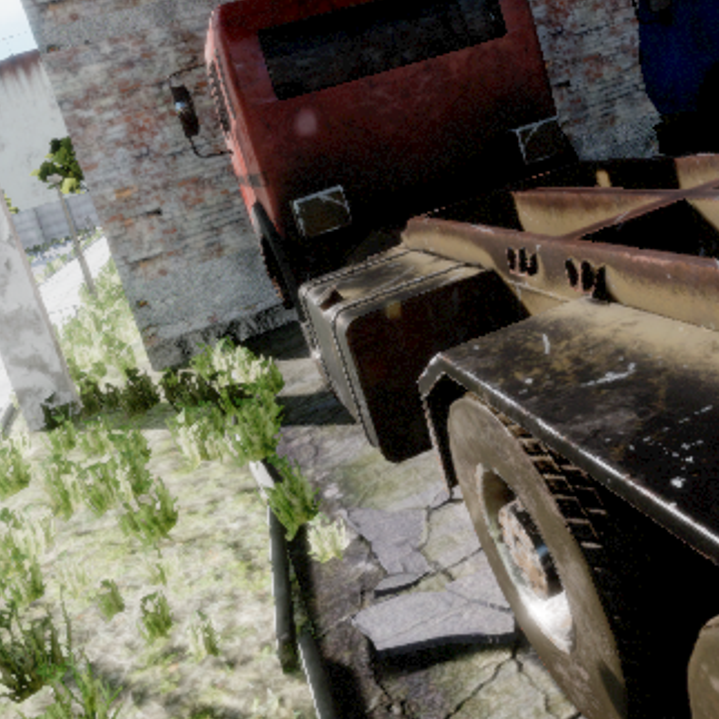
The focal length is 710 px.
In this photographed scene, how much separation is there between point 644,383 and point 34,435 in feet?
26.9

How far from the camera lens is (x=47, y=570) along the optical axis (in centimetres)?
548

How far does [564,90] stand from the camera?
10408 mm

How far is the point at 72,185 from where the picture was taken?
6722cm

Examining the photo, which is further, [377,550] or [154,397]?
[154,397]

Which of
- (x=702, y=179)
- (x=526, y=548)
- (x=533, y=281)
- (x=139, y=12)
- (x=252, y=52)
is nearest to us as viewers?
(x=526, y=548)

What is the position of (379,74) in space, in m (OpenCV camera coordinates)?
(0.18, -2.50, 5.88)

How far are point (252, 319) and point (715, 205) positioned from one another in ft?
25.4

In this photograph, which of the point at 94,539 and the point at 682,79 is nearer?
the point at 94,539

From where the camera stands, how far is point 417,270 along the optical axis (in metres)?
4.22

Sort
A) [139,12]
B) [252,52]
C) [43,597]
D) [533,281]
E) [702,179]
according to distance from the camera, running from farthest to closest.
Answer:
[139,12]
[252,52]
[43,597]
[702,179]
[533,281]

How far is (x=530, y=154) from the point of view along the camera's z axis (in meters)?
6.18

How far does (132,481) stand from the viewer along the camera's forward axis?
6182mm

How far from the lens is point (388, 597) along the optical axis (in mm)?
4029

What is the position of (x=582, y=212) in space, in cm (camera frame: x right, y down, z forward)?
(126, -85, 394)

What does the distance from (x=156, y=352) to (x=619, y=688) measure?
27.2 ft

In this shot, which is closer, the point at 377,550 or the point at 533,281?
the point at 533,281

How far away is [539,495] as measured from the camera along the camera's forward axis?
2.48m

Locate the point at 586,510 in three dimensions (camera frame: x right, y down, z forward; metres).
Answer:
(0.71, 0.45, 2.37)

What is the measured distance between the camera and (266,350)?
9210 millimetres

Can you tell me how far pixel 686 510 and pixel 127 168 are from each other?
8930 millimetres

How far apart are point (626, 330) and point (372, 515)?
8.49 ft

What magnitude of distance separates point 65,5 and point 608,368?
8900 mm
